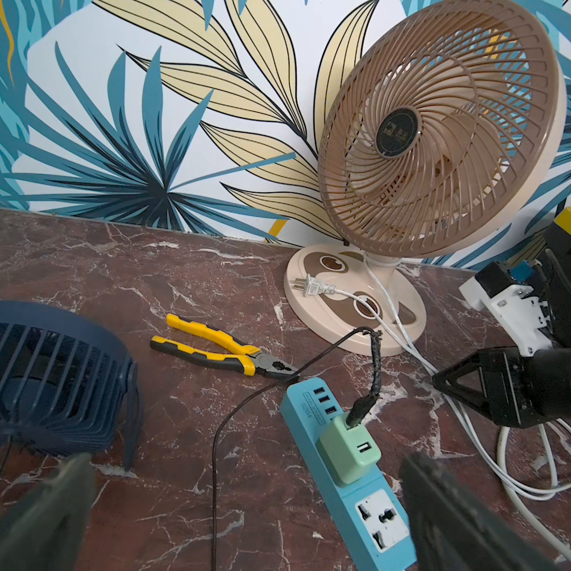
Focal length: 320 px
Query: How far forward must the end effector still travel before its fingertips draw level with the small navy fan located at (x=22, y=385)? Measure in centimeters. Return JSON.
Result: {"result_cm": 8.3}
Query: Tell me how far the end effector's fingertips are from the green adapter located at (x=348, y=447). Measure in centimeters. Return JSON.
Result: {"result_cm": 19.4}
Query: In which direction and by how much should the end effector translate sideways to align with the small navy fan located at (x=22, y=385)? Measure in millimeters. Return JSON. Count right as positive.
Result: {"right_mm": -134}
